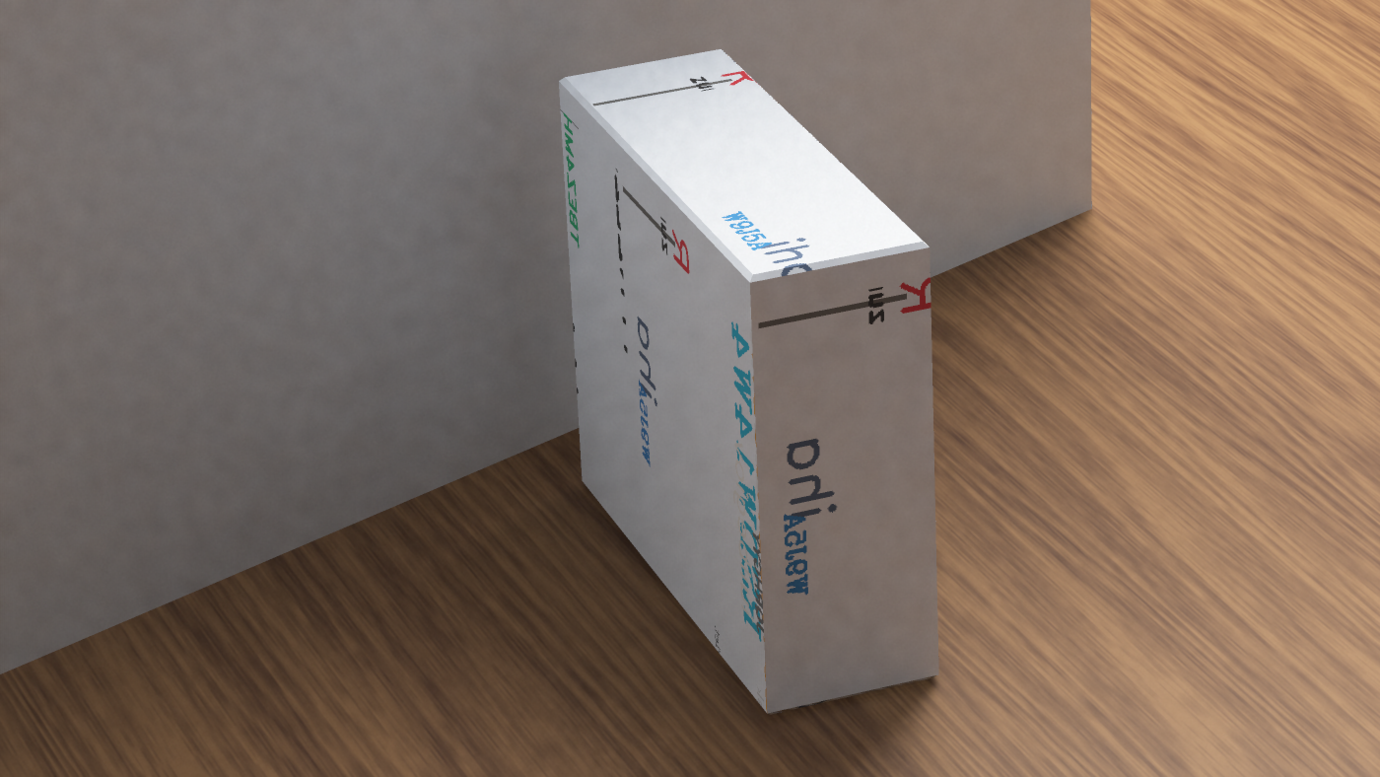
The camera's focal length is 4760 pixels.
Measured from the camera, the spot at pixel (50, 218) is 0.709 metres away.
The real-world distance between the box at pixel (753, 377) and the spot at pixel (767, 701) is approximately 0.054 metres.
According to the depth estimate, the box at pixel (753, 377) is 0.683 metres from the camera.
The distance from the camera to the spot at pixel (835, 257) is 0.681 metres.
